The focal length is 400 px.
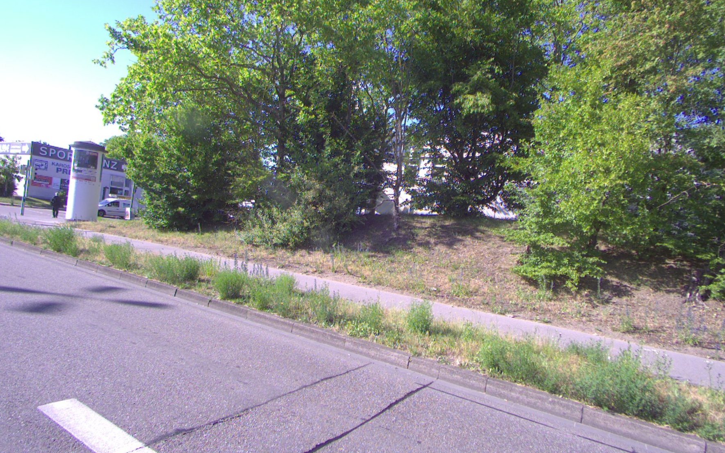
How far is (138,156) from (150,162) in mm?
596

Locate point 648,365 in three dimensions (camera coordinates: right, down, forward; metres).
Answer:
(4.16, 1.94, 5.75)

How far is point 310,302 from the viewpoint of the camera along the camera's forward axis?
24.0 ft

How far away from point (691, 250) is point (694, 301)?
1078 mm

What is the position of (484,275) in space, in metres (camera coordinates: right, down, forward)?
(3.28, 1.26, 10.77)

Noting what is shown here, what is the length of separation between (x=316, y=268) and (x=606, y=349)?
7.54m

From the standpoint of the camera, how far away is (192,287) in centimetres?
793

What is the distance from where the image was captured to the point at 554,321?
27.0 feet

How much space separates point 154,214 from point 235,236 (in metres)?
5.24

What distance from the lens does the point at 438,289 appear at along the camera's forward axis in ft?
32.8

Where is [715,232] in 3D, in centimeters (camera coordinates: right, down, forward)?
(759, 12, 857)

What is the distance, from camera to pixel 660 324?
7922 millimetres

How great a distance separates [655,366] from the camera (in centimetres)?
541

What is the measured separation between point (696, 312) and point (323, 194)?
10765mm

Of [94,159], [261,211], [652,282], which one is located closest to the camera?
[652,282]

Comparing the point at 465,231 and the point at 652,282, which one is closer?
the point at 652,282

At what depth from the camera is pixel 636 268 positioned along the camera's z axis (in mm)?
10104

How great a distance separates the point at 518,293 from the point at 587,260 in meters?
1.73

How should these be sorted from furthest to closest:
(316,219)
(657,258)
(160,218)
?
1. (160,218)
2. (316,219)
3. (657,258)

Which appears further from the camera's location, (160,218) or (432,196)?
(160,218)

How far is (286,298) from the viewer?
21.8ft

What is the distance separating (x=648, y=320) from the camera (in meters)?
7.95

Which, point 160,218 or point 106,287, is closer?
point 106,287
